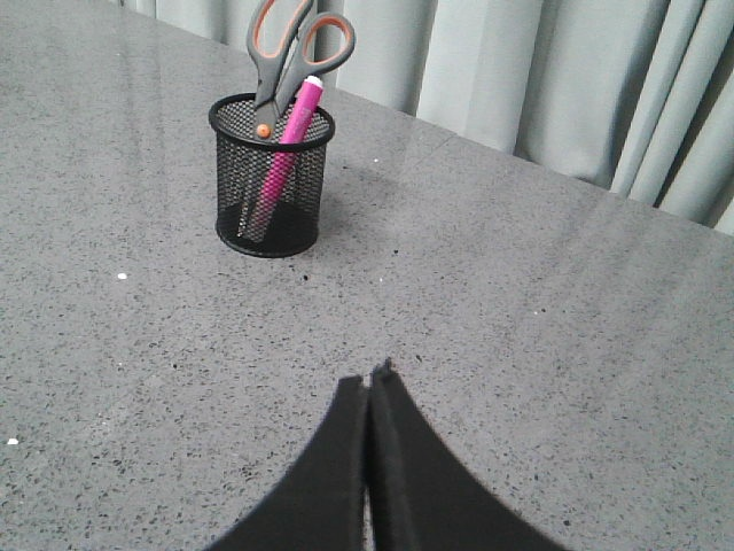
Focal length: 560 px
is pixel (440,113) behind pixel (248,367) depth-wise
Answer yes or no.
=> Yes
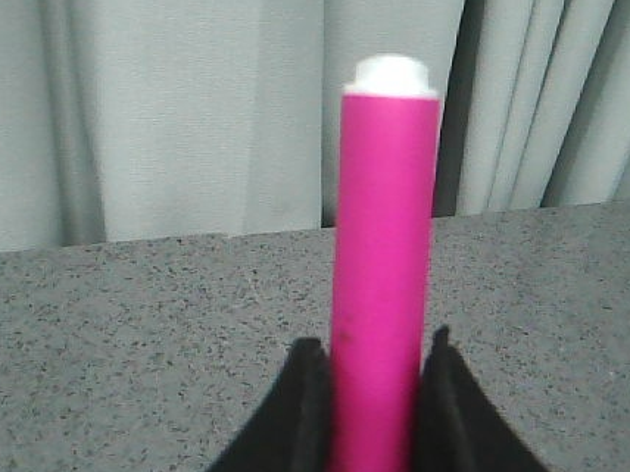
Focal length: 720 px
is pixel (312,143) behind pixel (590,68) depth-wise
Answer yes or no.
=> No
